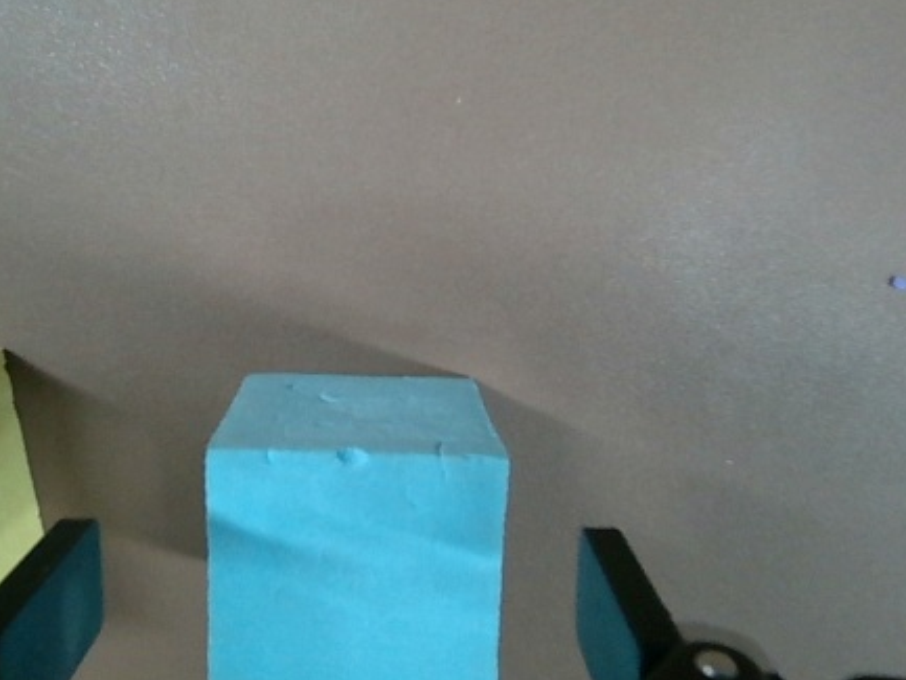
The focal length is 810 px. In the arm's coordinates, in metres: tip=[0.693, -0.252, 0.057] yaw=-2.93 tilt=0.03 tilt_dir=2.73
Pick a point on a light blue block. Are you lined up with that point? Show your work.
Light blue block: pixel (354, 488)
Going straight down, the gripper lands at: (341, 564)
Offset right in the picture ≈ 0.004 m
Offset up in the picture ≈ 0.017 m
Picture right, in the arm's axes = (cos(yaw), sin(yaw)) = (cos(-2.93), sin(-2.93)) = (-0.978, -0.210)
Picture up, in the arm's axes = (-sin(yaw), cos(yaw)) = (0.210, -0.978)
Move = offset right · picture right + offset up · picture up = 0.004 · (-0.978, -0.210) + 0.017 · (0.210, -0.978) = (0.000, -0.017) m
Goal = tip + move = (0.693, -0.252) + (0.000, -0.017) = (0.693, -0.269) m
Distance to move = √(0.000² + (-0.017)²) = 0.017 m
Lined up (within 0.02 m)? 0.017 < 0.02, so yes
